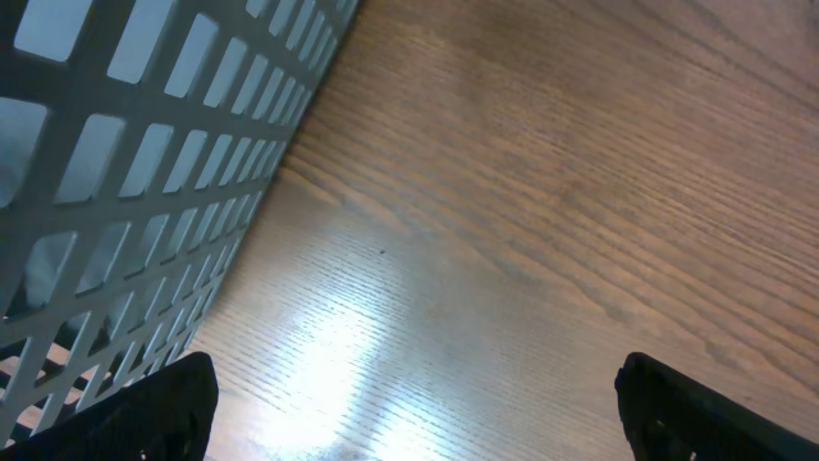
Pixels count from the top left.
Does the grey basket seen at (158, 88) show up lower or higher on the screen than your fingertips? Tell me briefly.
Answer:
The grey basket seen at (158, 88) is higher in the frame.
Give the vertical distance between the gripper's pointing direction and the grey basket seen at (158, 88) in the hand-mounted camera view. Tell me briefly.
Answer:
Just 5.6 cm up.
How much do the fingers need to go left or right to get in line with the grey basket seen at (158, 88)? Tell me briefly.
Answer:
Just about 7.6 cm to the left.
